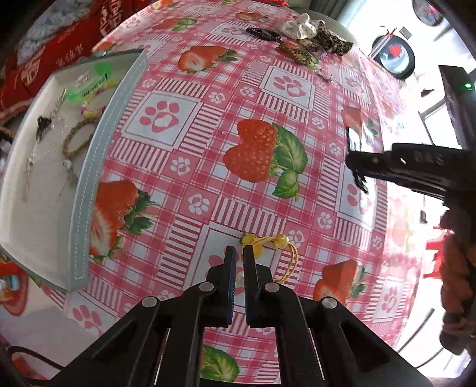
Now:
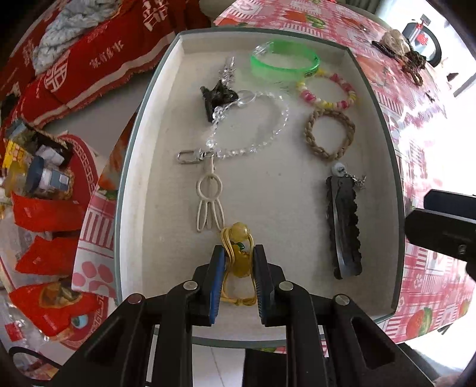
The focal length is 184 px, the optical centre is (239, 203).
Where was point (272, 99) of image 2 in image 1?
[65, 119]
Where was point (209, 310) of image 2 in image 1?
on the gripper
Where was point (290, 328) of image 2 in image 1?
on the gripper
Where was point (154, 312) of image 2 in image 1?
on the gripper
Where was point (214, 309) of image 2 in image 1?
on the gripper
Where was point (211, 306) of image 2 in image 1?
on the gripper
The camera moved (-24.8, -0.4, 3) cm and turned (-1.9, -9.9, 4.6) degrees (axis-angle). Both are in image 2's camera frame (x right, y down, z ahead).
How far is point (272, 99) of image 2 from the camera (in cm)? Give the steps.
Same point in image 1: (65, 119)
Lens distortion: too large to triangulate
Depth: about 14.8 cm
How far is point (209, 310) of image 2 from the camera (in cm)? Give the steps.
Same point in image 1: it moves with the camera, so can't triangulate
Depth: about 6.7 cm
